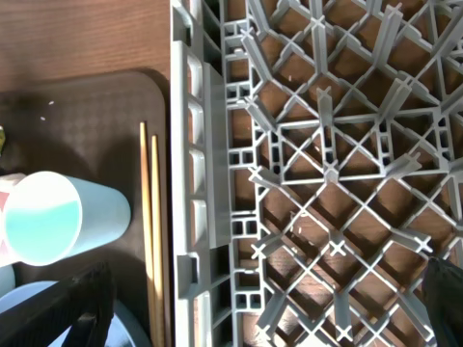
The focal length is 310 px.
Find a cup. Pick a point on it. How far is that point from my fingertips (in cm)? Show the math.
Where the fingertips would meet: pixel (270, 286), depth ≈ 9.5 cm
Cup: pixel (67, 213), depth ≈ 29.7 cm
Ahead = object depth - fingertip depth = 29.7 - 9.5 = 20.2 cm
Right of the fingertips ≈ -19.5 cm
Down from the fingertips ≈ 0.5 cm
Straight-line distance = √(ahead² + right² + down²) = √(20.2² + (-19.5)² + 0.5²) = 28.1 cm
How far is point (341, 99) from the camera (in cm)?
28.8
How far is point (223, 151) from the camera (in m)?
0.297
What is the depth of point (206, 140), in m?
0.265
